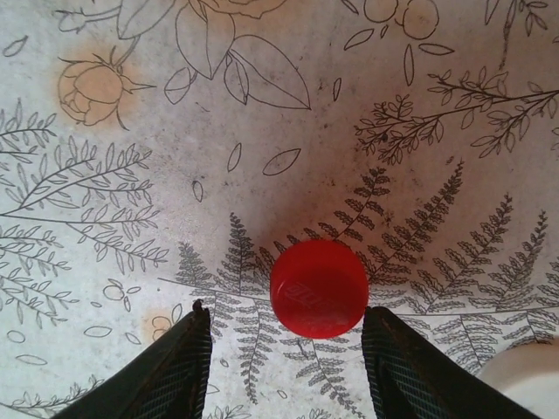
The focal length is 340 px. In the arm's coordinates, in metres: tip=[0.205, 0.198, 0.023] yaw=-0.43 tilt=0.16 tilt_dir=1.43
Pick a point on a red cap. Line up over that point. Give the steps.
Red cap: at (319, 290)
Going straight down, the gripper lands at: (288, 316)
Gap right in the picture ≈ 0.009 m
Gap up in the picture ≈ 0.010 m
Picture right, in the arm's axes = (cos(yaw), sin(yaw)) = (cos(-0.43), sin(-0.43)) = (0.909, -0.417)
Picture up, in the arm's axes = (-sin(yaw), cos(yaw)) = (0.417, 0.909)
Move = gap right × picture right + gap up × picture up = 0.009 × (0.909, -0.417) + 0.010 × (0.417, 0.909) = (0.012, 0.005) m
New position = tip + move = (0.205, 0.198) + (0.012, 0.005) = (0.217, 0.203) m
Distance to move = √(0.012² + 0.005²) = 0.013 m
Lined up before the move (within 0.02 m)? 0.013 < 0.02, so yes
